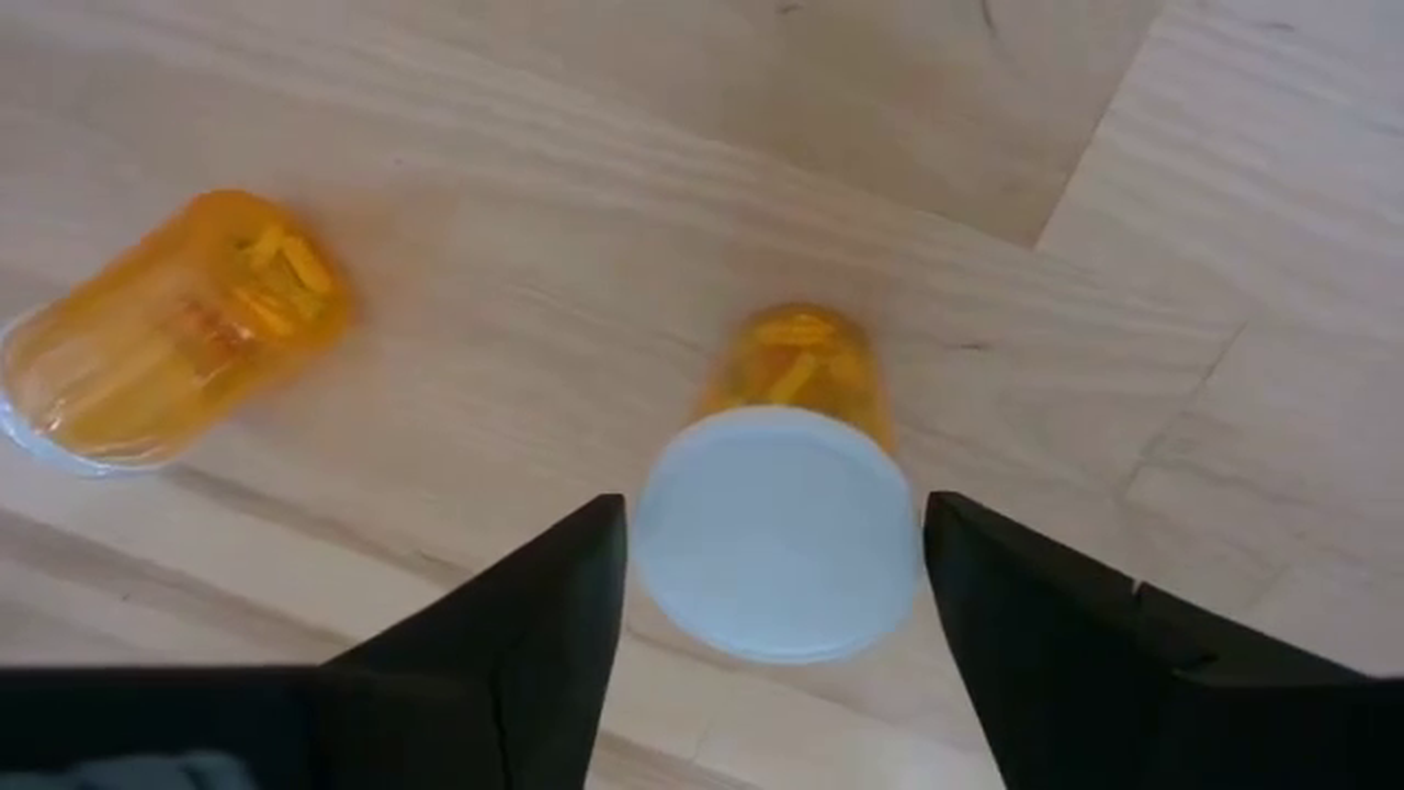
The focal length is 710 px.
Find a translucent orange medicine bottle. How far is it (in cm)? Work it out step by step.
Position in the image: (216, 306)
Endpoints: (16, 441), (310, 242)
Span in the image = sqrt((310 - 16)^2 + (441 - 242)^2) = 355 px
Physical span ≈ 7.6 cm
Depth = focal length * physical span / span in the image = 710 * 7.6 / 355 = 15.2 cm
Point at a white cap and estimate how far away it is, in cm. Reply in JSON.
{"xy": [777, 538], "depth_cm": 10.8}
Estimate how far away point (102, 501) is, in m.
0.23
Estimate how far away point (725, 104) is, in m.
0.14
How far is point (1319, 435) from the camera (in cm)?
15.2
